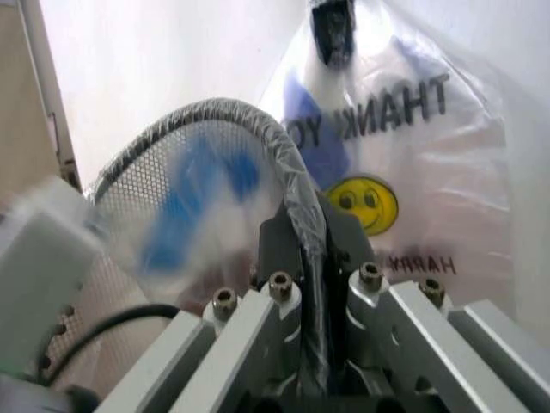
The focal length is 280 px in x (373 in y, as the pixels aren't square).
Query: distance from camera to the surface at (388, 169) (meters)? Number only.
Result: 0.333
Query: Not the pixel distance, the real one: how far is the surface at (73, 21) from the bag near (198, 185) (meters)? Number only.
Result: 0.736
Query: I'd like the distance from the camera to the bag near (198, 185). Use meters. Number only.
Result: 0.175
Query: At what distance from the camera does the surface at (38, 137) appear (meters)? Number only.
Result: 1.743
